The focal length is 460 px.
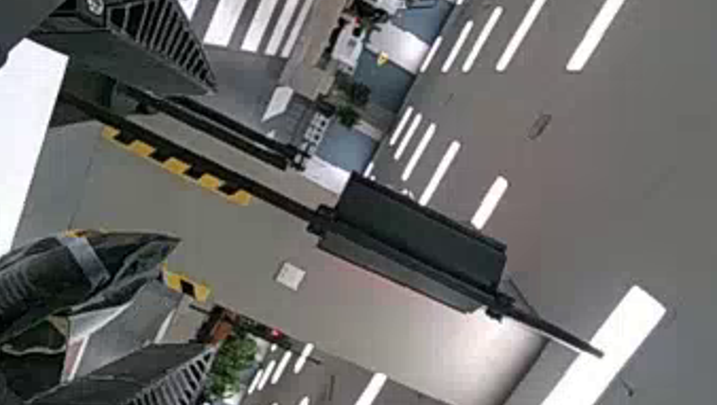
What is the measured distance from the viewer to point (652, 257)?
2.173 m

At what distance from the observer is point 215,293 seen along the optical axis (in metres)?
2.495

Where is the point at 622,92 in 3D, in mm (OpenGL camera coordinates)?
(1819, 761, -3086)

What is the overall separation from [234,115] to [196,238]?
2.465 meters

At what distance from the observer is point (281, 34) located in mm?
4943

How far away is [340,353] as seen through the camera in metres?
2.546

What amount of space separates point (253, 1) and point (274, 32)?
1192 millimetres

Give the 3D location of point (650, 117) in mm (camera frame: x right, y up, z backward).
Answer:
(1757, 513, -2684)

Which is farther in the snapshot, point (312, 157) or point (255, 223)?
point (312, 157)

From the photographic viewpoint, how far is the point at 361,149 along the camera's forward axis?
34.564ft

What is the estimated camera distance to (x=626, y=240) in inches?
94.16

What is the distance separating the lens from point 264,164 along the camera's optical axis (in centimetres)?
256.1

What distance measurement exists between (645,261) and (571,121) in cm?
167.9

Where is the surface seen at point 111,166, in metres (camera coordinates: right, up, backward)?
(-1.215, 0.176, -2.320)

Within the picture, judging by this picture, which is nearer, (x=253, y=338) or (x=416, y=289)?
(x=416, y=289)

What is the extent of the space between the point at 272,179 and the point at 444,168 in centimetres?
402.9

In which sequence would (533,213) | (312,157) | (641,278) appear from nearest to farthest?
1. (641,278)
2. (533,213)
3. (312,157)

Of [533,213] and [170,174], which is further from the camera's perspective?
[533,213]

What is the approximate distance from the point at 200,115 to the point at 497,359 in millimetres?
2214

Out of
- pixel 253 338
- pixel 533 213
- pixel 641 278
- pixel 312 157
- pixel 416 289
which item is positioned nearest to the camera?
pixel 416 289

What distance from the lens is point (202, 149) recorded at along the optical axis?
2.458 meters

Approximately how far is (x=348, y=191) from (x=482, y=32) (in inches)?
271.48

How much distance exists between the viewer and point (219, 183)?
230.8 cm
